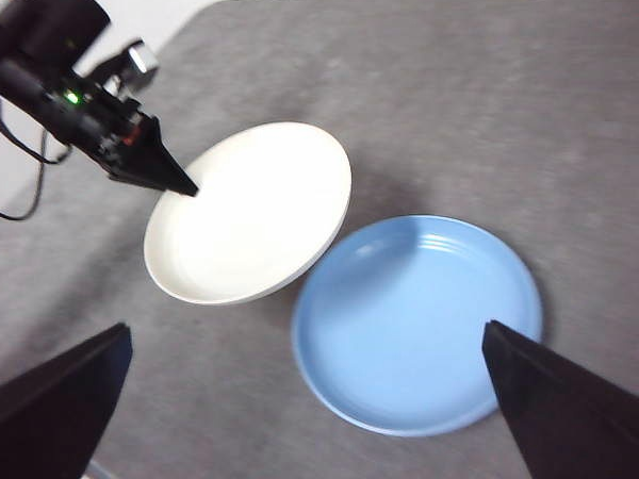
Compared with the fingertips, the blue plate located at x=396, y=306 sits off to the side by 8 cm right.
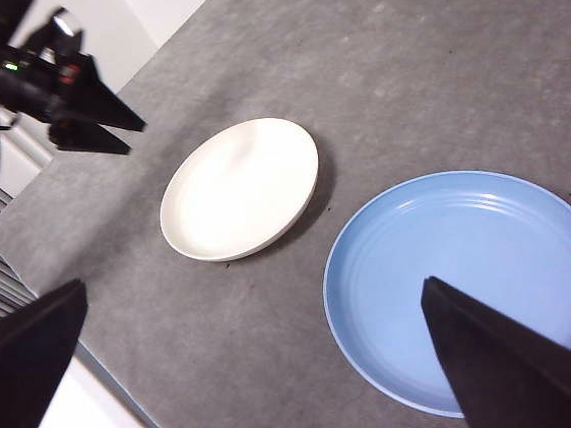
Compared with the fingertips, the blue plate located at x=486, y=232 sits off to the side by 19 cm right.
